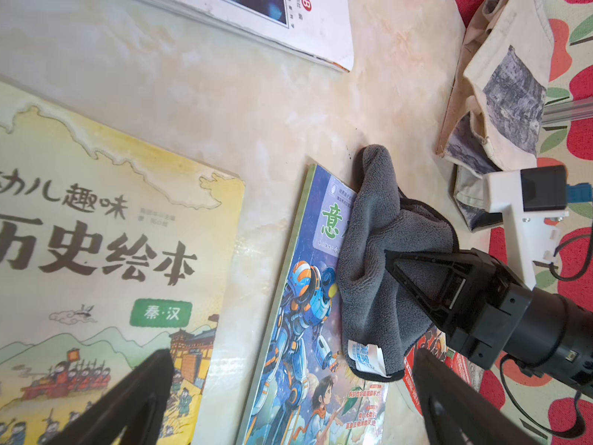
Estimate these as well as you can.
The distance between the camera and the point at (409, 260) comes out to 24.0 centimeters.
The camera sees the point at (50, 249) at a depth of 11.4 centimeters.
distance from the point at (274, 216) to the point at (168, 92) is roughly 10.4 centimeters
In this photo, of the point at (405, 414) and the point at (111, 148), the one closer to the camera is the point at (111, 148).
